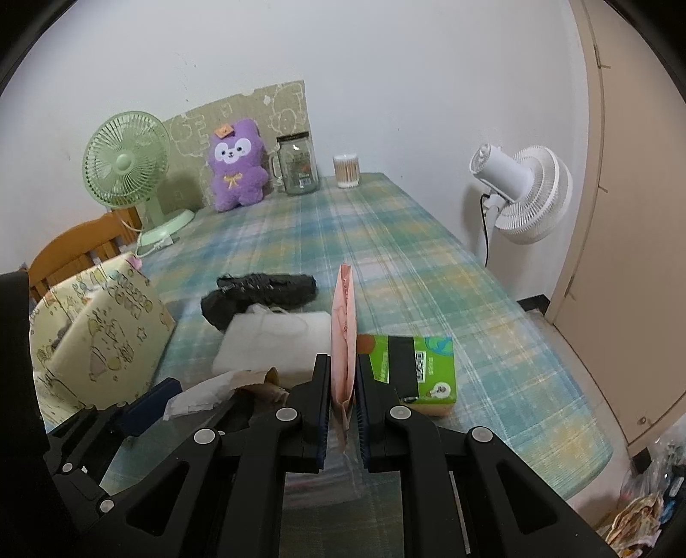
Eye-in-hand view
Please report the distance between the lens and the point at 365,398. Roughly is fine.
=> approx. 0.09 m
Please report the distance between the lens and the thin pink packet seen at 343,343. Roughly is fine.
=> approx. 0.11 m
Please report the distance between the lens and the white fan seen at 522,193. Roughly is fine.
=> approx. 0.51 m
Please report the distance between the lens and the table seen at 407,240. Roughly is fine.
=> approx. 0.33 m
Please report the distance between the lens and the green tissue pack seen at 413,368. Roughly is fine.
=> approx. 0.16 m
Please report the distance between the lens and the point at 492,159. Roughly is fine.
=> approx. 0.48 m
